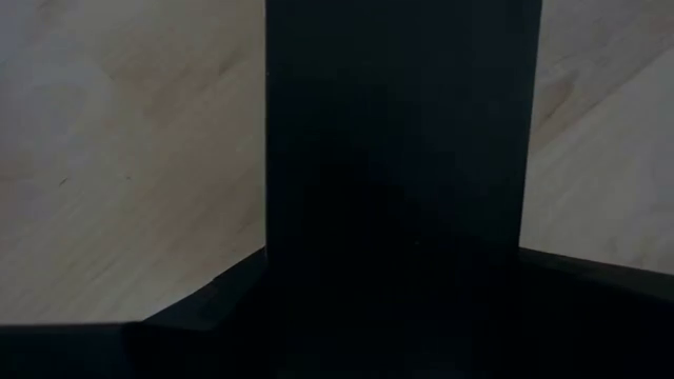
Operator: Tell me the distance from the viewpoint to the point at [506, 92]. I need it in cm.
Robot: 6.5 cm
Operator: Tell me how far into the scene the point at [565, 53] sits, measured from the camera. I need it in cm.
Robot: 11.4 cm
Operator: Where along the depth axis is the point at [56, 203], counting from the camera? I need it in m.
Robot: 0.110 m
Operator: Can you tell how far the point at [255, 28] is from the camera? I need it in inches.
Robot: 4.2 in
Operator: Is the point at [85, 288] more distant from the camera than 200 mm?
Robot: no
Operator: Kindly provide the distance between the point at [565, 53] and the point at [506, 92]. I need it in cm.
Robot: 7.2 cm
